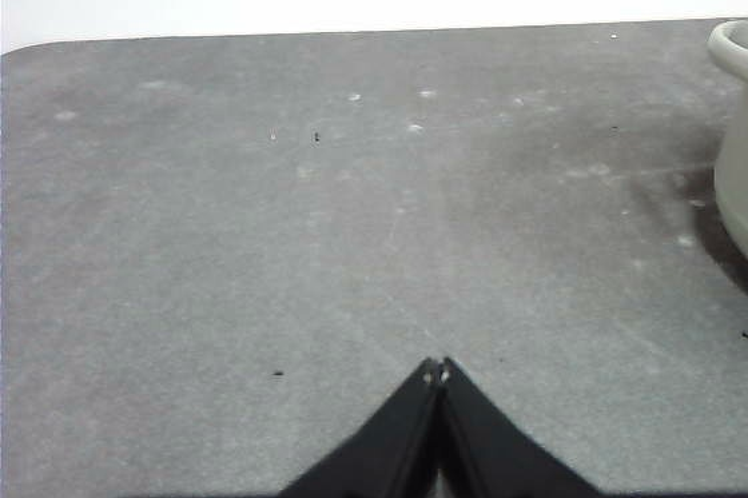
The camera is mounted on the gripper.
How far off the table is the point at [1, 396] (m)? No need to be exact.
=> 0.00 m
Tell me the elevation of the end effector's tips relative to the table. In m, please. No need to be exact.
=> 0.10 m
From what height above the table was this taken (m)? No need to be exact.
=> 0.20 m
